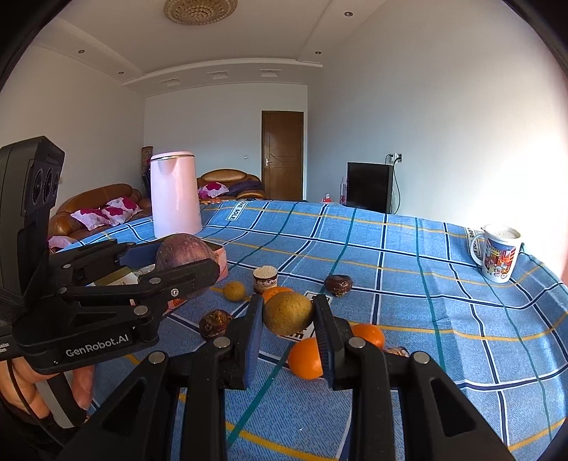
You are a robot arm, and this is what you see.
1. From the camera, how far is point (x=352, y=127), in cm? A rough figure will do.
228 centimetres
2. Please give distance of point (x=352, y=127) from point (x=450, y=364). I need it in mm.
2700 millimetres
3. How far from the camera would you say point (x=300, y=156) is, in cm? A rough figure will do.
443 centimetres
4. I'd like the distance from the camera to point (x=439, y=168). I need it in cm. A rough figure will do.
114 centimetres
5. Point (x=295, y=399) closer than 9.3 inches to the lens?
Yes
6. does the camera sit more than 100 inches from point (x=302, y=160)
Yes
